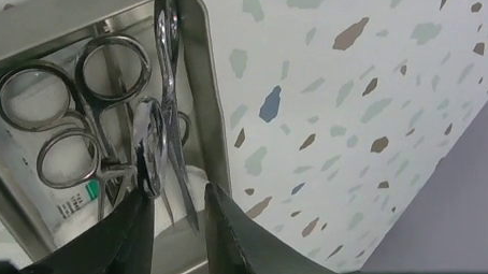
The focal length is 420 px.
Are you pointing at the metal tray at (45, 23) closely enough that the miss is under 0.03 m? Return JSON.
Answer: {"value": false}
